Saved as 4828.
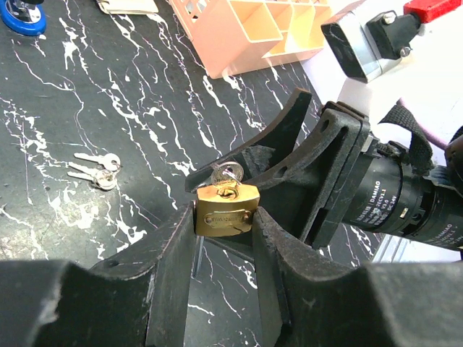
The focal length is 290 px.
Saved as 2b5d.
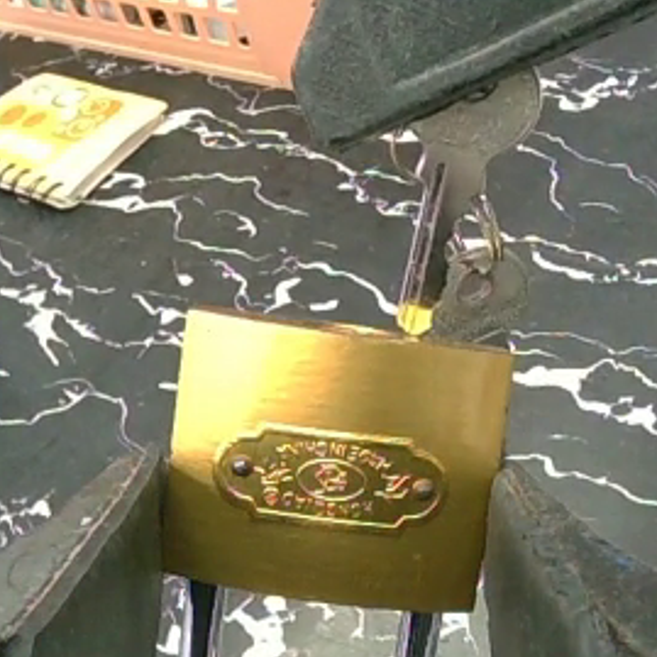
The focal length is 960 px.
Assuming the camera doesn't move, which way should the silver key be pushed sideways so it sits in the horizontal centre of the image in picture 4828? right
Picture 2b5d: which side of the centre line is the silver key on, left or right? right
